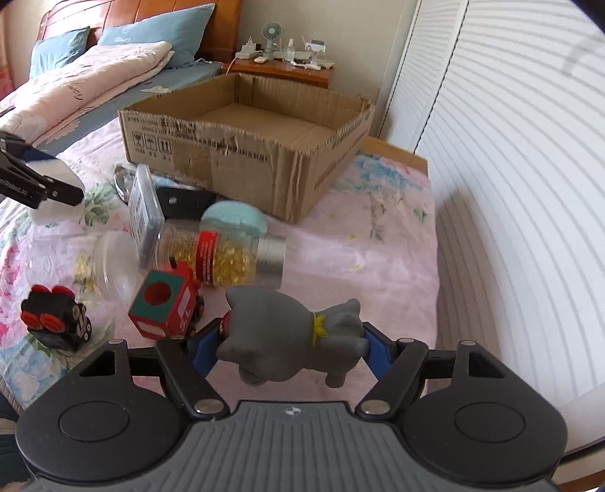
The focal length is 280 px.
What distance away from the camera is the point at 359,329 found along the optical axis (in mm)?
117

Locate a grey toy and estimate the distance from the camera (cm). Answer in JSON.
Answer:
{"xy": [295, 340], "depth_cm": 11.2}

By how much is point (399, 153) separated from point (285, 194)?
29.4 cm

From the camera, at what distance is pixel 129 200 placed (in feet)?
0.78

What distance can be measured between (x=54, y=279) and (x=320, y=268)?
0.24 metres

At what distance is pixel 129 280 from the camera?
19.0 centimetres

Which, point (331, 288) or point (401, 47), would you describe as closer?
point (331, 288)

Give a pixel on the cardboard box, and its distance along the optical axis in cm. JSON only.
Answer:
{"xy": [245, 152], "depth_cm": 22.6}

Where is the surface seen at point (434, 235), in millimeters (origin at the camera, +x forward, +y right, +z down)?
(294, 162, -27)

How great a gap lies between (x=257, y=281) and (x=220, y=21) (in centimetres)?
141.7

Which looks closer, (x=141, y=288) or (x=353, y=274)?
(x=141, y=288)

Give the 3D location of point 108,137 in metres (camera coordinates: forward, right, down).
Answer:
(0.356, -0.301, -0.198)

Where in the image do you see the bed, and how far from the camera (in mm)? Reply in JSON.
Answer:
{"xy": [359, 242], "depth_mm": 261}

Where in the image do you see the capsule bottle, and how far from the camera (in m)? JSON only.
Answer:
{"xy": [227, 257], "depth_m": 0.184}

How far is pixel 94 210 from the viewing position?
0.25 metres

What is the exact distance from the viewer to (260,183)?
0.798 feet

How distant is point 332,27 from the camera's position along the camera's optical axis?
3.505ft

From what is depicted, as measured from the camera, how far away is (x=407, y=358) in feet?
0.26

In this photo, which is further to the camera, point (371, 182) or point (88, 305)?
point (371, 182)

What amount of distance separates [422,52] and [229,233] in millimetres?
1124

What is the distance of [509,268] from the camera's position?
287mm
